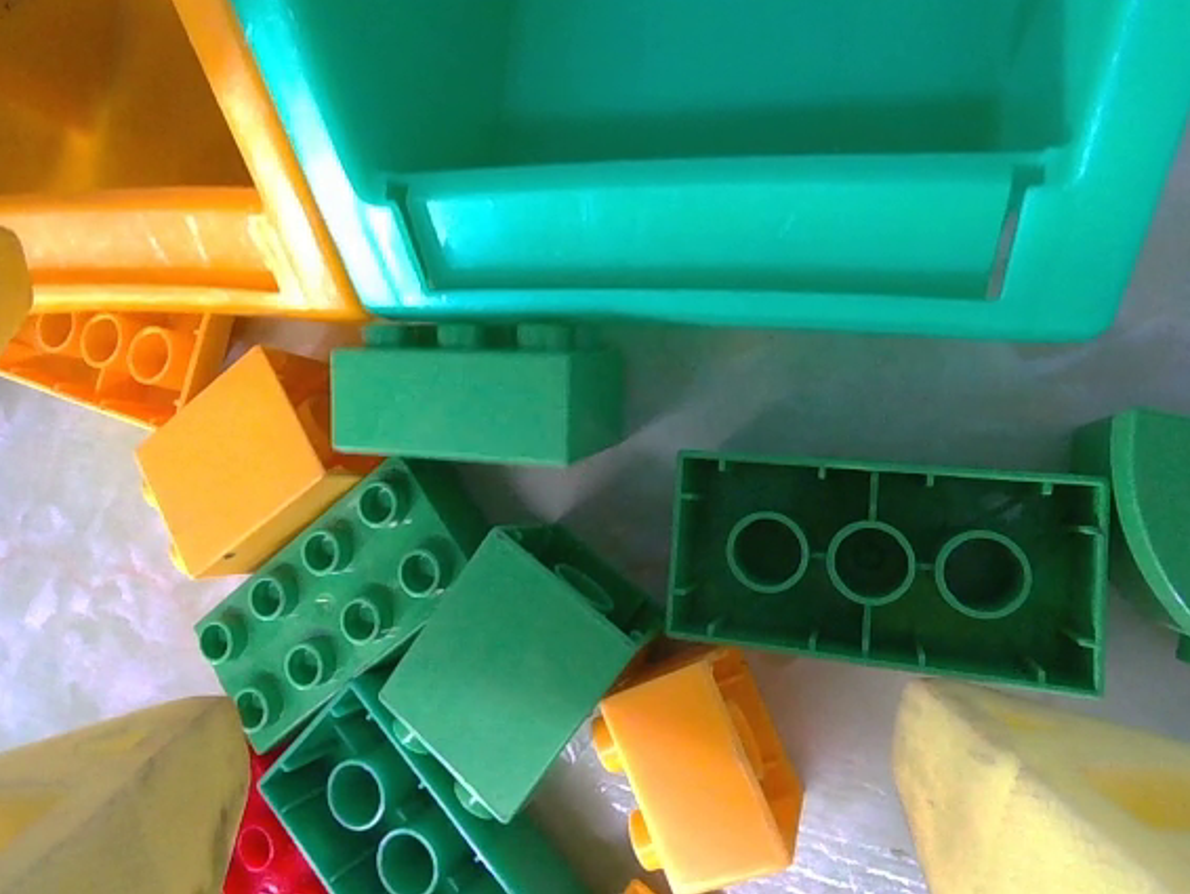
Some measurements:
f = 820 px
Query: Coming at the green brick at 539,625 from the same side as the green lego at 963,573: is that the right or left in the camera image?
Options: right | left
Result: right
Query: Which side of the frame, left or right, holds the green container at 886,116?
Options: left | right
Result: right
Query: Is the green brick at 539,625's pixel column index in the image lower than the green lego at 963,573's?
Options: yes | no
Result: yes
